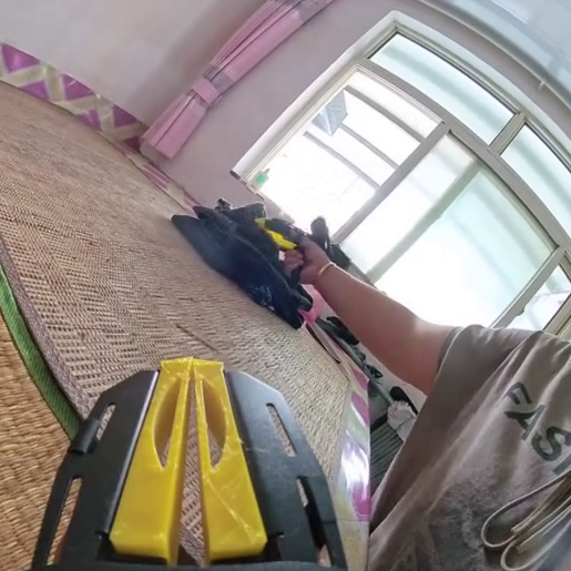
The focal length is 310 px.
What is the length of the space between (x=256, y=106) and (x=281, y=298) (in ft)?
7.074

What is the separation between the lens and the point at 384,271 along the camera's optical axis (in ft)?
8.289

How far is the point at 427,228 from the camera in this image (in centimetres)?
247.8

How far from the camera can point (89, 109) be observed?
2.092m

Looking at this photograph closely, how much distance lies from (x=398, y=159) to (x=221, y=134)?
4.906 ft

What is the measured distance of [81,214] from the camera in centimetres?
54.9

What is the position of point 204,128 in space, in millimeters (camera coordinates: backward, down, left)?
(-2657, -1451, 639)

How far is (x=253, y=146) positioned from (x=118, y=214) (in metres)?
2.113

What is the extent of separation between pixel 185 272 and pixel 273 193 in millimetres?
2061

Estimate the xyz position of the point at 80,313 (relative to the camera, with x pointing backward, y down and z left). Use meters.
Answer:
(-0.320, 0.025, 0.243)

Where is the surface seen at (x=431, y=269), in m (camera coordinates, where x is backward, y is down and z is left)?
(-2.466, -0.162, -1.175)

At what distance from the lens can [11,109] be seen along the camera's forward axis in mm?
866

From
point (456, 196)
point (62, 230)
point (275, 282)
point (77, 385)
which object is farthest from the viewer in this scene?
point (456, 196)

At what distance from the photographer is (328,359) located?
1.331 m

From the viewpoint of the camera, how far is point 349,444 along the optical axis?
72.8cm

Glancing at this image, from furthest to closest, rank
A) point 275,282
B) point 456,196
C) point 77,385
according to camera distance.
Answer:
point 456,196 > point 275,282 > point 77,385

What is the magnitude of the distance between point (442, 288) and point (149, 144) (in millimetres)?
2838

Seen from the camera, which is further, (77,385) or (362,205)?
(362,205)

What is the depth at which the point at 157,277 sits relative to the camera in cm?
60.7

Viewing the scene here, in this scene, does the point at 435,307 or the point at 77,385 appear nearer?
the point at 77,385

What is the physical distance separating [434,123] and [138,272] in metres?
2.850

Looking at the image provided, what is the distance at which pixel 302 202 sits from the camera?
2651 mm
